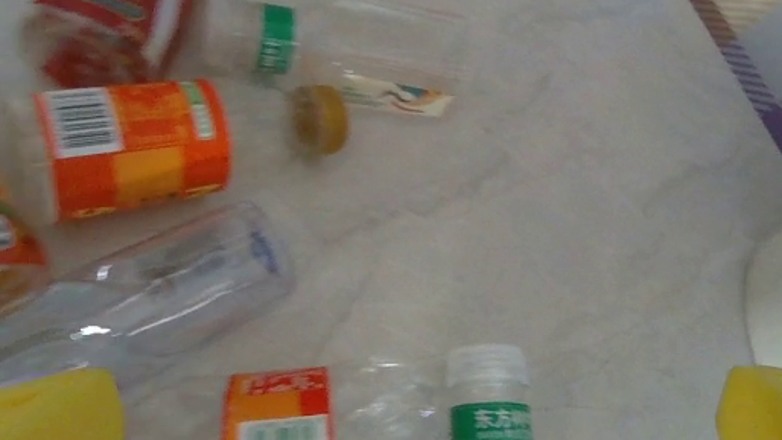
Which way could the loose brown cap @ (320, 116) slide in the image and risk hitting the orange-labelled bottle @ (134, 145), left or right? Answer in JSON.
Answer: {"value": "left"}
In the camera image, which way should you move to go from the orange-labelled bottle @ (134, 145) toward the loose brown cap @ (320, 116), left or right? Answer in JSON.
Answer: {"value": "right"}
